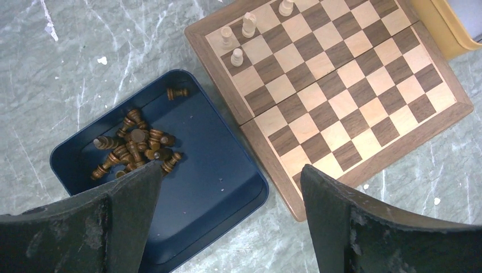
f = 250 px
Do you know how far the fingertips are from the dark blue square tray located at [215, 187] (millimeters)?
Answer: 185 millimeters
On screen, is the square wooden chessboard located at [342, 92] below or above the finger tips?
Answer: above
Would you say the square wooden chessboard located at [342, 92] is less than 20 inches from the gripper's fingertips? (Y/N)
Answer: Y
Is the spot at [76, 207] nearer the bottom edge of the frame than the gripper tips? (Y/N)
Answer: Y
